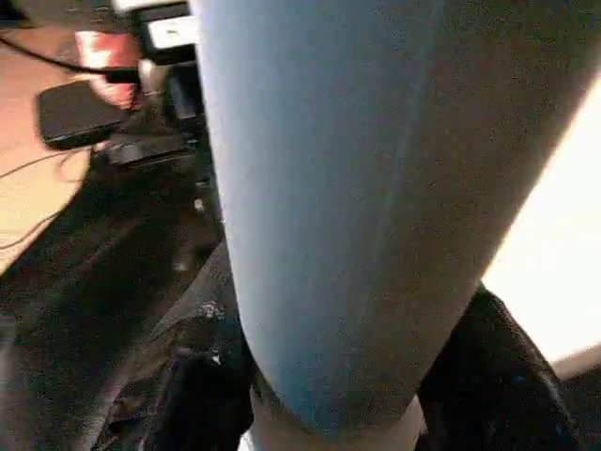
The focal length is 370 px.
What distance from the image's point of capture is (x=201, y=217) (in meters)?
0.24

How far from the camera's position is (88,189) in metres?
0.27

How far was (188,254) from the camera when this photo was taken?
223 millimetres

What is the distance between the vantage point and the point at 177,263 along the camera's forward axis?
21.9cm

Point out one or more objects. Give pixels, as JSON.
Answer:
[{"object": "tube", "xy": [348, 189]}]

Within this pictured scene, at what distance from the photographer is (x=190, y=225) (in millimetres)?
240

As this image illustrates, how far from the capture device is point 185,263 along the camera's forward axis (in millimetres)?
218

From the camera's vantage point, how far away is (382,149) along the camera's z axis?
4.3 cm

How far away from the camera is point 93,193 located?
0.27 metres
